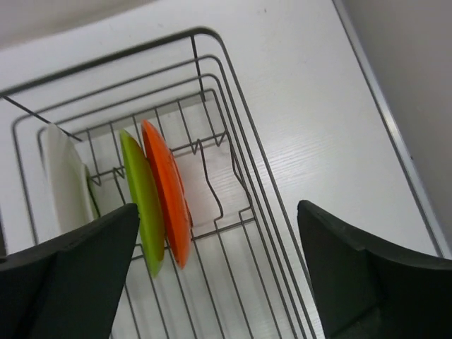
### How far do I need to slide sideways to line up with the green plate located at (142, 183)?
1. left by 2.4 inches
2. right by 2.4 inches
1

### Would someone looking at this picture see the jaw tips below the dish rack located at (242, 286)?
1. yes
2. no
2

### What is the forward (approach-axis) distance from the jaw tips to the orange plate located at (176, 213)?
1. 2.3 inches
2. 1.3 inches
2

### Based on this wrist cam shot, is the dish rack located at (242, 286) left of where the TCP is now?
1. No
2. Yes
1

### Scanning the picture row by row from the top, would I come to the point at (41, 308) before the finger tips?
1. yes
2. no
2

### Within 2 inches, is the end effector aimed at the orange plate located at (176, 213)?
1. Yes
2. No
2

